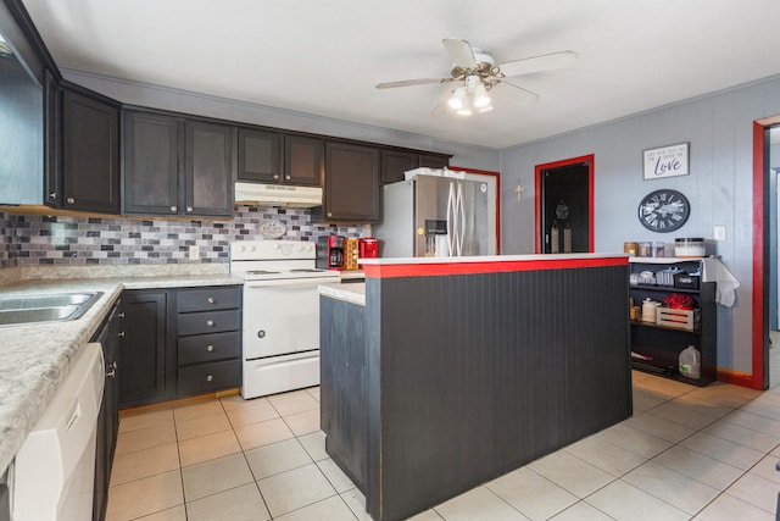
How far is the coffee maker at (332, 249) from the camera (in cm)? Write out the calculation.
Endpoints: (330, 234), (330, 268)
True size ≈ 34.1 cm
Size in the image = 268 − 234 = 34 px
Focal length ≈ 400 px
Distance from the camera = focal length × true size ÷ size in the image = 400 × 34.1 ÷ 34 = 401.2 cm
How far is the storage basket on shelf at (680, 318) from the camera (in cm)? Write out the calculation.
Endpoints: (656, 316), (699, 320)
True size ≈ 37.9 cm
Size in the image = √((699 − 656)² + (320 − 316)²) = 43 px
Distance from the camera = focal length × true size ÷ size in the image = 400 × 37.9 ÷ 43 = 352.6 cm
